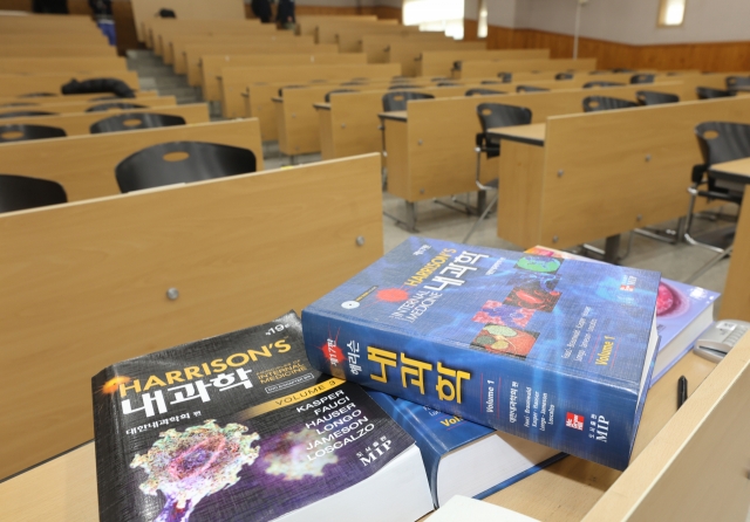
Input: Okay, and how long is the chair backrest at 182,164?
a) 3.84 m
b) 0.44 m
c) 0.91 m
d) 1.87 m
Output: b
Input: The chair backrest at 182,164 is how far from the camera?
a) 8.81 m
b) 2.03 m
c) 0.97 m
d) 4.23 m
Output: b
